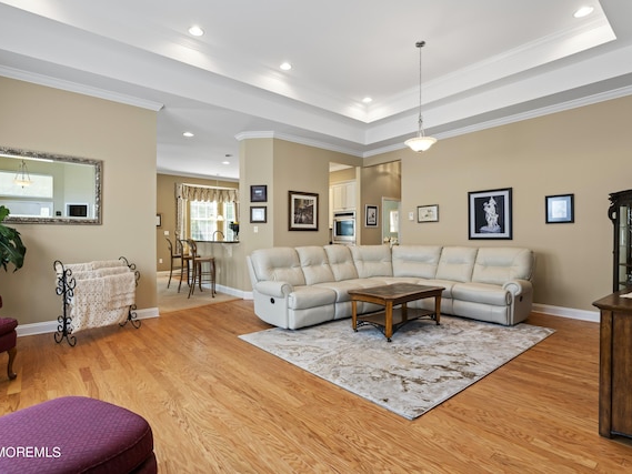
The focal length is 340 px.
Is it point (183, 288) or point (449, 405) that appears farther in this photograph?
point (183, 288)

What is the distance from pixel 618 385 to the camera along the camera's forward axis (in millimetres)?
1906

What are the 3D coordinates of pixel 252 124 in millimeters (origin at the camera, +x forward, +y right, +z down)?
(5466, -1033, -1816)

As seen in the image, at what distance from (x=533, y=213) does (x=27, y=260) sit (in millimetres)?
6517

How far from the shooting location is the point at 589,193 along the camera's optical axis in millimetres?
4556

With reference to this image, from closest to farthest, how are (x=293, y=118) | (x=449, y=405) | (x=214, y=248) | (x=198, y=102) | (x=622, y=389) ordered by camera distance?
(x=622, y=389), (x=449, y=405), (x=198, y=102), (x=293, y=118), (x=214, y=248)

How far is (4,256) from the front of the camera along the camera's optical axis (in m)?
3.08

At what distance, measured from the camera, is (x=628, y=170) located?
428 cm

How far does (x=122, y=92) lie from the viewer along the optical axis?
4.14m

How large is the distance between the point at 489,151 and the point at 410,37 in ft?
8.02

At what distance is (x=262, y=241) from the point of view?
5.96 m

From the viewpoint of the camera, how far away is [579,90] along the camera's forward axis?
4.30 metres

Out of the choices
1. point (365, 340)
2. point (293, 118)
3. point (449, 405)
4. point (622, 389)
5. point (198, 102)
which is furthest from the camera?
point (293, 118)

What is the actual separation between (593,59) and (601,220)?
1.95 m

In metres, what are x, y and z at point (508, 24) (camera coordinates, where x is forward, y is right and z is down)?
(3.76, 2.08, -2.31)

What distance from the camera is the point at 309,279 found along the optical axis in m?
4.70

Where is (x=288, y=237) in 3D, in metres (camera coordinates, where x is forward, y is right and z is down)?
(6.15, -0.51, 0.00)

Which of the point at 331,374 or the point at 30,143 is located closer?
the point at 331,374

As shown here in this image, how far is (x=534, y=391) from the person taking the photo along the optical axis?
99.4 inches

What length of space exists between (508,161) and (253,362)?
4.72 metres

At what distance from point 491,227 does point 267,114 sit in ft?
12.8

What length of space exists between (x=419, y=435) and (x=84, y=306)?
11.1 ft

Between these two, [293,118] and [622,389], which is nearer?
[622,389]
